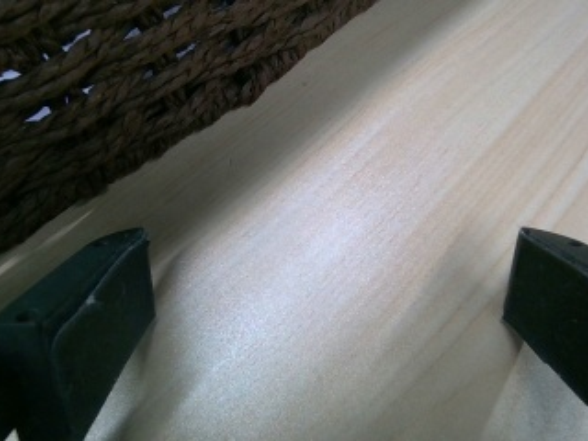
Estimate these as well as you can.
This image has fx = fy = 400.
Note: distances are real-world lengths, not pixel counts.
- the spot at [173, 423] / the spot at [48, 78] distance: 8 cm
- farther target (the spot at [151, 48], the spot at [441, 193]): the spot at [441, 193]
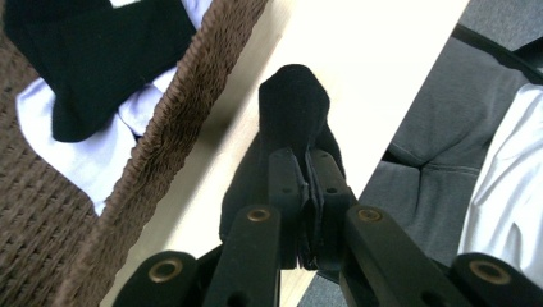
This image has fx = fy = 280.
- the spot at [359, 228] / the spot at [141, 35] distance: 22 cm
- farther target (the spot at [359, 228], the spot at [141, 35]): the spot at [141, 35]
